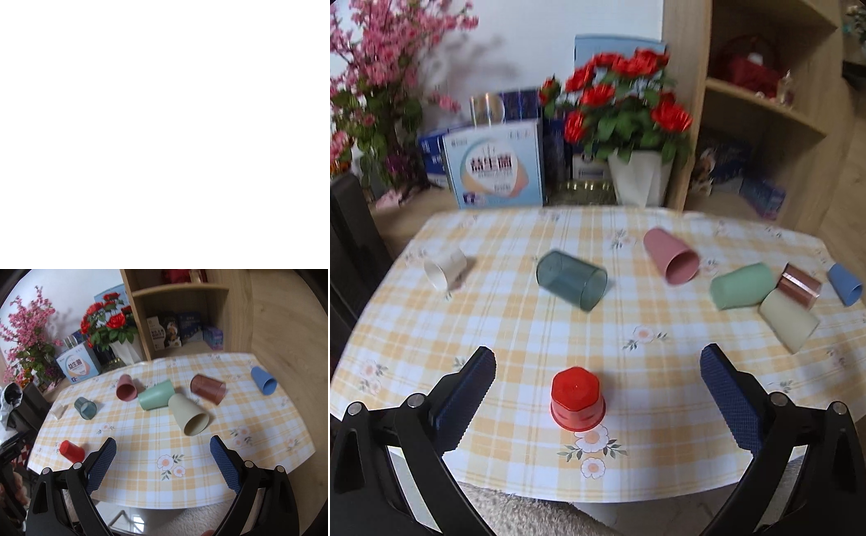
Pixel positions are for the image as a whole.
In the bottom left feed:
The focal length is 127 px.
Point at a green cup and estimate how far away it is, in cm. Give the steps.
Location: (157, 397)
Edges: (140, 404), (174, 389)
Span in pixels = √((174 - 140)² + (404 - 389)²) = 37 px
Actual span ≈ 10.5 cm
Distance from the camera = focal length · actual span / span in pixels = 127 · 10.5 / 37 = 36.0 cm
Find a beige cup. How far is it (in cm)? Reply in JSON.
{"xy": [190, 416], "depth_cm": 26.3}
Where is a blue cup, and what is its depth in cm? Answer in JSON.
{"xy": [263, 383], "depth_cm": 30.4}
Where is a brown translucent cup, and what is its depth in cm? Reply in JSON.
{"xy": [208, 389], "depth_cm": 33.1}
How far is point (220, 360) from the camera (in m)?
0.511
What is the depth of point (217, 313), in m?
0.517
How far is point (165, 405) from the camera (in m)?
0.390
